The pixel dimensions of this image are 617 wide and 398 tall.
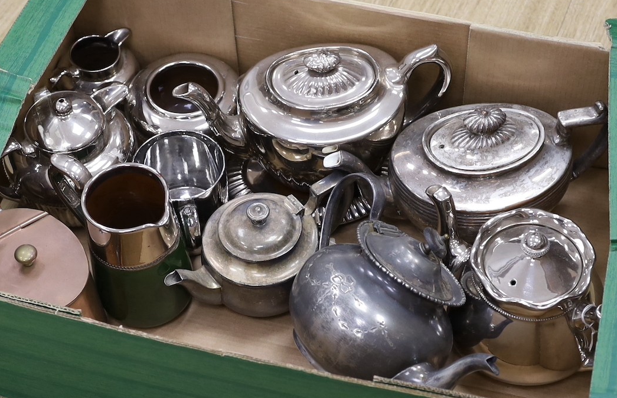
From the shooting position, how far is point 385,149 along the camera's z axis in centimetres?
84

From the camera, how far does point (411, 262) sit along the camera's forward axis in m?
0.68

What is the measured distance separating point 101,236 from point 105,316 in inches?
4.6

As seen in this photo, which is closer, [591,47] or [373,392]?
[373,392]

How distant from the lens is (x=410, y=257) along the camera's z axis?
68cm

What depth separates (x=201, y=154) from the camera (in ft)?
2.93

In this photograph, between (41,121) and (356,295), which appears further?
(41,121)

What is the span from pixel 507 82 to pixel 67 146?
461 mm

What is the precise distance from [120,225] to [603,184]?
1.71 feet

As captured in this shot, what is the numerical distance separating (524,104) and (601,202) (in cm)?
14

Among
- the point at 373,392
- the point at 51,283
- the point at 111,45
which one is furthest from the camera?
the point at 111,45

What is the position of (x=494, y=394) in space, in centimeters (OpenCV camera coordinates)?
(17, 18, 76)

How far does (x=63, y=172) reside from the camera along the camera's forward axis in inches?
29.4

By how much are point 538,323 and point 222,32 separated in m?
0.49

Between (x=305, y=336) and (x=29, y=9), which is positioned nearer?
(x=305, y=336)

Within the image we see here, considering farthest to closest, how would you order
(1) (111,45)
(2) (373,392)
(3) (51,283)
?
1. (1) (111,45)
2. (3) (51,283)
3. (2) (373,392)

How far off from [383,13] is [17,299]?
471mm

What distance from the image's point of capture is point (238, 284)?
0.77 m

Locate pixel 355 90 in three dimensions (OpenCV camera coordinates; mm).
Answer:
(46, -107, 822)

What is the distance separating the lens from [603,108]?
79cm

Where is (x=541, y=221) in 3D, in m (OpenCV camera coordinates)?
(0.21, 0.02, 0.74)

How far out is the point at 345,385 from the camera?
62 cm

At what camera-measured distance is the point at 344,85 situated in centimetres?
82
